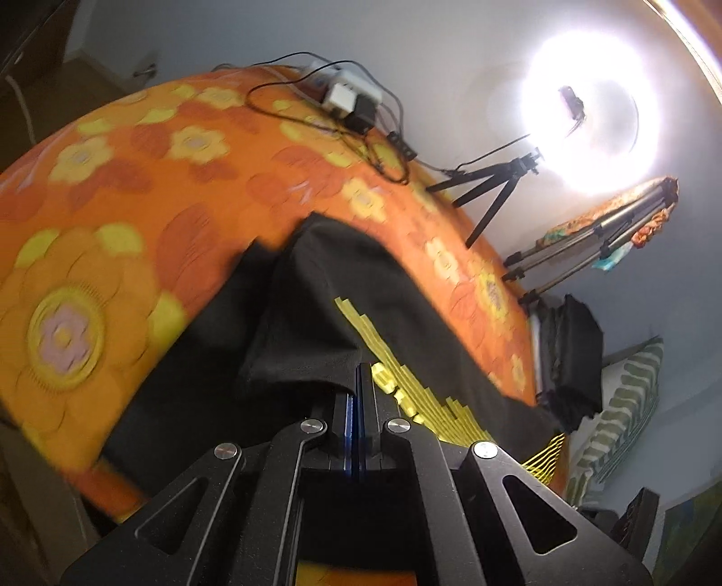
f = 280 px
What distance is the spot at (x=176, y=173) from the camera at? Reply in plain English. The spot at (x=176, y=173) appears at a camera distance of 189 mm.
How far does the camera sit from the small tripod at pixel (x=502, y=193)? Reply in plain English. The camera depth at the small tripod at pixel (x=502, y=193) is 401 mm.
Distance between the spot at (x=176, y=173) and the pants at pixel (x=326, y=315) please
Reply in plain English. The actual distance between the spot at (x=176, y=173) and the pants at pixel (x=326, y=315) is close to 186 mm.
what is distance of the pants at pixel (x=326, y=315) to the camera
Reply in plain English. Along the camera's viewing axis, the pants at pixel (x=326, y=315) are 168 mm out.
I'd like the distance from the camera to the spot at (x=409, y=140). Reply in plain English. From the viewpoint of this photo, the spot at (x=409, y=140) is 489 mm away.
